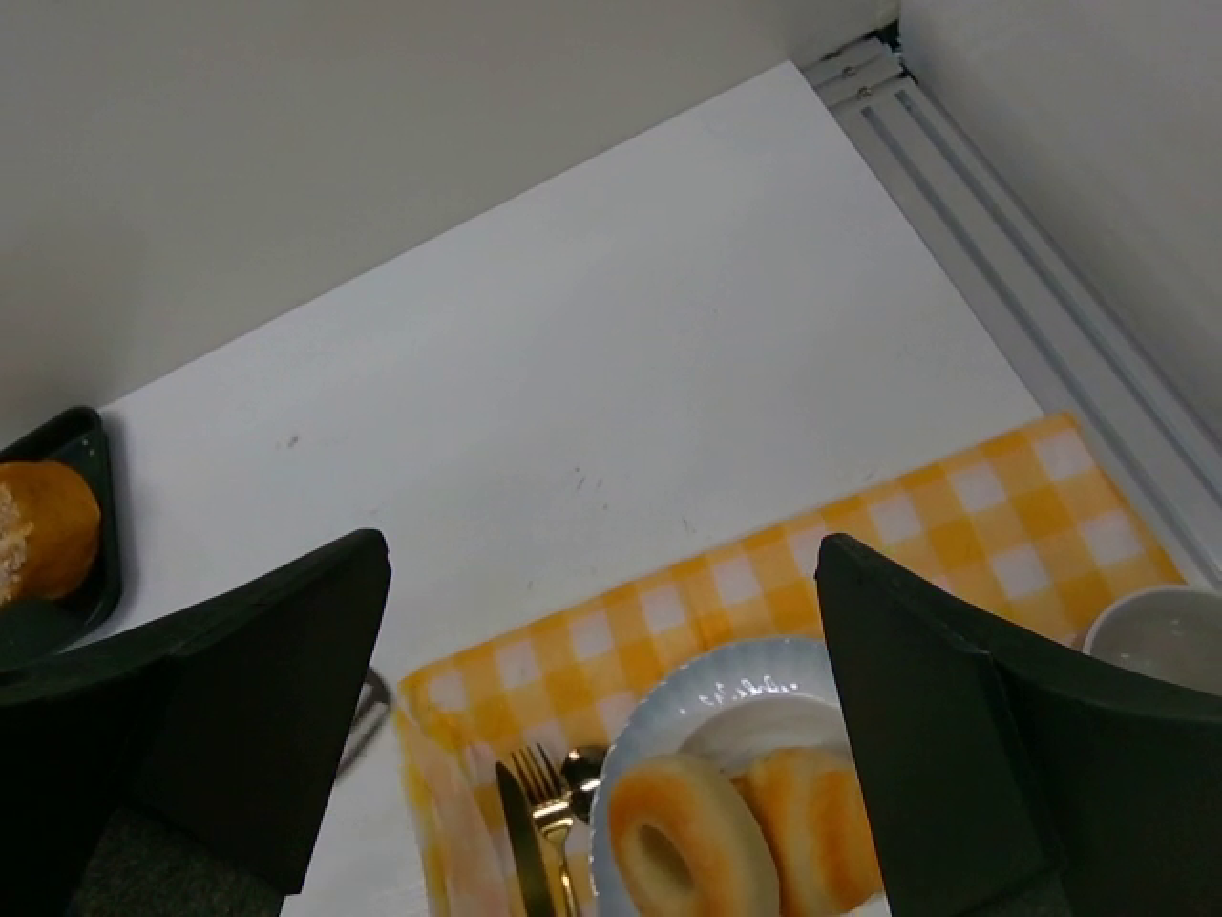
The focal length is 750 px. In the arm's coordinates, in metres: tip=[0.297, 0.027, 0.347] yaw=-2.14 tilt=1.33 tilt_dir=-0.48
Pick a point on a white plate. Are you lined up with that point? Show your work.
White plate: at (749, 698)
Spot straight below the gripper: (803, 717)
Offset right in the picture ≈ -0.028 m
Offset up in the picture ≈ 0.011 m
Picture right, in the arm's axes = (cos(yaw), sin(yaw)) = (cos(-2.14), sin(-2.14)) = (-0.539, -0.842)
Picture up, in the arm's axes = (-sin(yaw), cos(yaw)) = (0.842, -0.539)
Move = offset right · picture right + offset up · picture up = -0.028 · (-0.539, -0.842) + 0.011 · (0.842, -0.539) = (0.024, 0.018) m
New position = tip + move = (0.297, 0.027) + (0.024, 0.018) = (0.321, 0.045) m
Distance to move = √(0.024² + 0.018²) = 0.030 m
Lined up (within 0.02 m)? 0.030 ≥ 0.02, so no
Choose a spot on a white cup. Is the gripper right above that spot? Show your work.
White cup: at (1159, 631)
Spot straight below the gripper: (803, 717)
Offset right in the picture ≈ 0.170 m
Offset up in the picture ≈ 0.028 m
Picture right, in the arm's axes = (cos(yaw), sin(yaw)) = (cos(-2.14), sin(-2.14)) = (-0.539, -0.842)
Picture up, in the arm's axes = (-sin(yaw), cos(yaw)) = (0.842, -0.539)
Move = offset right · picture right + offset up · picture up = 0.170 · (-0.539, -0.842) + 0.028 · (0.842, -0.539) = (-0.068, -0.158) m
New position = tip + move = (0.297, 0.027) + (-0.068, -0.158) = (0.229, -0.131) m
Distance to move = √((-0.068)² + (-0.158)²) = 0.172 m
Lined up (within 0.02 m)? 0.172 ≥ 0.02, so no
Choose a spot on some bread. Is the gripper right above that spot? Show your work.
Bread: at (690, 849)
Spot straight below the gripper: (803, 717)
Offset right in the picture ≈ -0.047 m
Offset up in the picture ≈ -0.063 m
Picture right, in the arm's axes = (cos(yaw), sin(yaw)) = (cos(-2.14), sin(-2.14)) = (-0.539, -0.842)
Picture up, in the arm's axes = (-sin(yaw), cos(yaw)) = (0.842, -0.539)
Move = offset right · picture right + offset up · picture up = -0.047 · (-0.539, -0.842) + (-0.063) · (0.842, -0.539) = (-0.028, 0.074) m
New position = tip + move = (0.297, 0.027) + (-0.028, 0.074) = (0.269, 0.101) m
Distance to move = √((-0.028)² + 0.074²) = 0.079 m
Lined up (within 0.02 m)? 0.079 ≥ 0.02, so no
